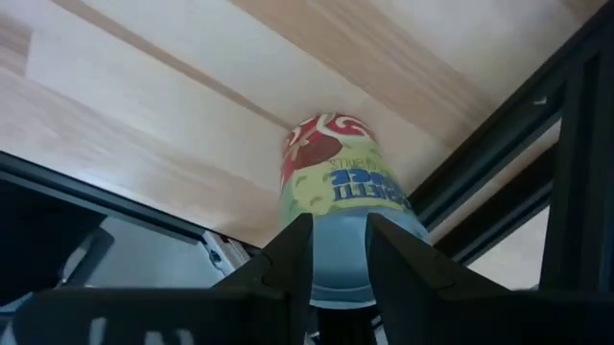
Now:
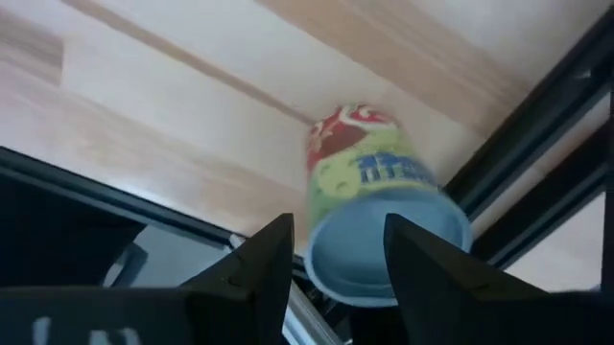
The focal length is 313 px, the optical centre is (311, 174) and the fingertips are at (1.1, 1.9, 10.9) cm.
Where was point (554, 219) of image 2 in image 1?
[506, 227]
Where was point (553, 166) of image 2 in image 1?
[510, 178]
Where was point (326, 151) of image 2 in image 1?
[302, 162]
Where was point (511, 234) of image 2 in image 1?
[468, 240]
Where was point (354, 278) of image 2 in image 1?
[324, 284]
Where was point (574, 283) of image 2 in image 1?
[521, 281]
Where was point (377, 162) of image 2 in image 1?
[350, 178]
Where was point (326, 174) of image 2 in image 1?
[301, 185]
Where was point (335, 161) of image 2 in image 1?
[310, 173]
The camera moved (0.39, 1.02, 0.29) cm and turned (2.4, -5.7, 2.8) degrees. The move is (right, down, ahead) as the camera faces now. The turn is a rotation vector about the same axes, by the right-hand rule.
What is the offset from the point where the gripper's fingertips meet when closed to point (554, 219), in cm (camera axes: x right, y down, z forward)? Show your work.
In image 1: (506, 227)
Lens distortion: small
With the camera's turn undone = (506, 227) rotated by (-2.4, 5.7, -2.8) degrees = (557, 234)
Parallax in y = 234 - 219 = 15 px
Pixels from centre = 234 - 174 = 60 px
Depth = (focal length · move down - pixels from centre · move ahead) / parallax = (313 · 1.02 - 60 · 0.29) / 15 = (319.26 - 17.4) / 15 = 301.86 / 15 = 20.1 cm
Right of the camera ≈ 15.8 cm
Down from the camera ≈ 2.9 cm
From the fingertips = (right, down, depth) - fingertips = (15.8, 2.9, 20.1) - (1.1, 1.9, 10.9) = (14.7, 1.0, 9.2) cm
Between the fingers? no
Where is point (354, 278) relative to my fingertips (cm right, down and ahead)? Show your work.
In image 1: (324, 284)
Lens distortion: small
With the camera's turn undone = (324, 284) rotated by (-2.4, 5.7, -2.8) degrees = (362, 299)
Parallax in y = 299 - 278 = 21 px
Pixels from centre = 299 - 174 = 125 px
Depth = (focal length · move down - pixels from centre · move ahead) / parallax = (313 · 1.02 - 125 · 0.29) / 21 = (319.26 - 36.25) / 21 = 283.01 / 21 = 13.5 cm
Right of the camera = (x - centre x) · depth / focal length = (354 - 311) · 13.5 / 313 = 1.9 cm
Down from the camera = (y - centre y) · depth / focal length = (278 - 174) · 13.5 / 313 = 4.5 cm
From the fingertips = (right, down, depth) - fingertips = (1.9, 4.5, 13.5) - (1.1, 1.9, 10.9) = (0.8, 2.6, 2.6) cm
Between the fingers? no
